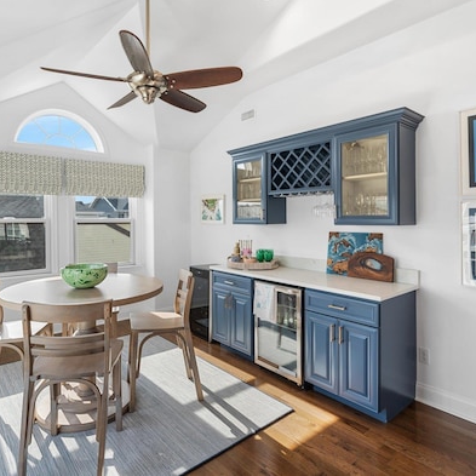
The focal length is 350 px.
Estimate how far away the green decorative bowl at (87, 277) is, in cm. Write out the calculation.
Edges: (60, 274), (107, 274)
True size ≈ 34.2 cm
Apparent size = 107 - 60 = 47 px
Depth = focal length * true size / apparent size = 350 * 34.2 / 47 = 254.7 cm
